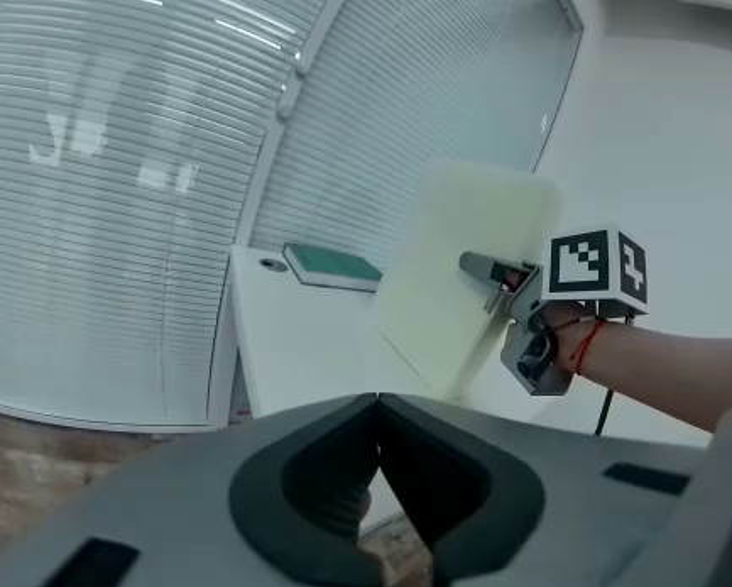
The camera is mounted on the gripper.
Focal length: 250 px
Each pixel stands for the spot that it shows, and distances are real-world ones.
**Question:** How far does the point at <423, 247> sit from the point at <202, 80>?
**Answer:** From the point at <202, 80> to the point at <423, 247> it is 58.2 cm.

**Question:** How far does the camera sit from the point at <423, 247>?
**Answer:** Measured from the camera, the point at <423, 247> is 41.2 cm away.

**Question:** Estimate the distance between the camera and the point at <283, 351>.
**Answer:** The point at <283, 351> sits 33.6 cm from the camera.

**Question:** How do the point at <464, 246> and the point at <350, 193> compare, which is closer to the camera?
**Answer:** Out of the point at <464, 246> and the point at <350, 193>, closest to the camera is the point at <464, 246>.

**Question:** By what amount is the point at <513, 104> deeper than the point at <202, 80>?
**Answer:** Taking the point at <202, 80> as the reference, the point at <513, 104> is farther away by 37.8 cm.

